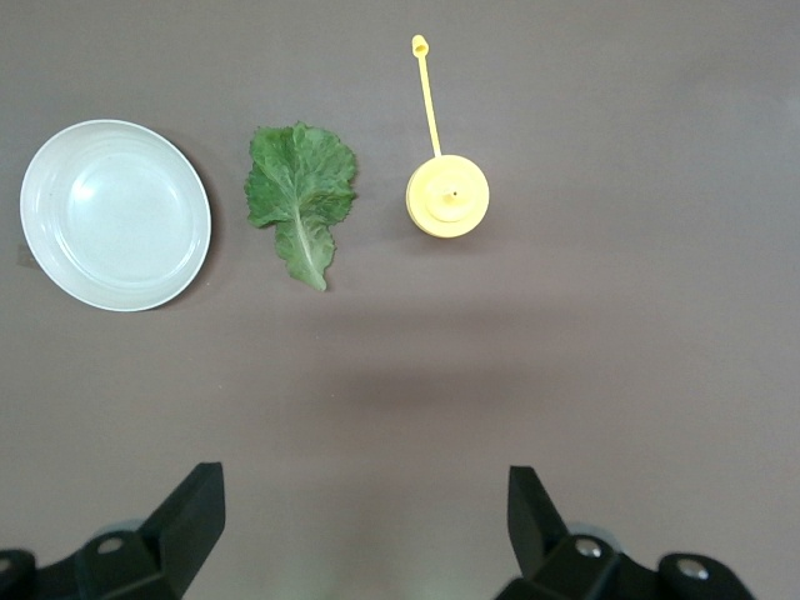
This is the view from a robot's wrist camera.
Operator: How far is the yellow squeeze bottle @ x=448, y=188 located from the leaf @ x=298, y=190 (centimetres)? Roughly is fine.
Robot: around 21 cm
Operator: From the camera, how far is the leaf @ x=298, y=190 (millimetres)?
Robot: around 506 mm
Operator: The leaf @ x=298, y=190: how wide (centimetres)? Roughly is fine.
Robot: around 11 cm
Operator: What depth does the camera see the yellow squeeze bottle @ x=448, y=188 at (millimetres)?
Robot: around 354 mm
